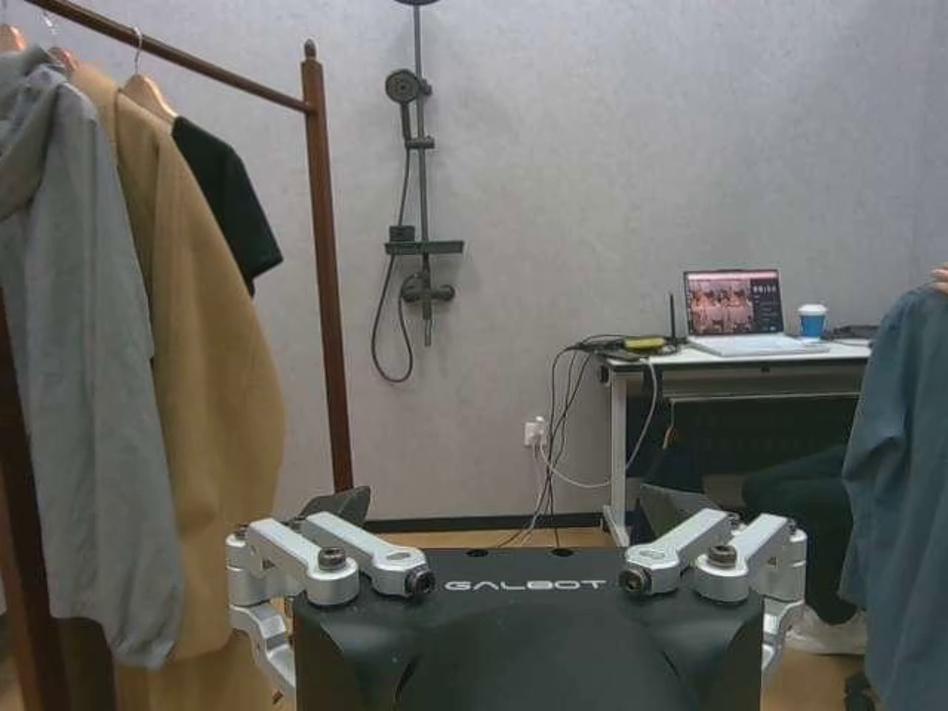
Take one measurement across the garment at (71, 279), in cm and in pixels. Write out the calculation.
Actual size ≈ 68.2 cm
Edges: (36, 47), (131, 664)
Size in pixels = sqrt((131 - 36)^2 + (664 - 47)^2) = 624 px
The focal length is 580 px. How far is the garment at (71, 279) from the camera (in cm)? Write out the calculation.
Depth = focal length * actual size / size in pixels = 580 * 68.2 / 624 = 63.4 cm
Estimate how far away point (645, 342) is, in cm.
185.6
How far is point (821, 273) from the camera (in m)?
2.148
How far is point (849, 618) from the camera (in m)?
1.465
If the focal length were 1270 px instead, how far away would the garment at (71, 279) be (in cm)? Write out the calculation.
Depth = focal length * actual size / size in pixels = 1270 * 68.2 / 624 = 138.8 cm
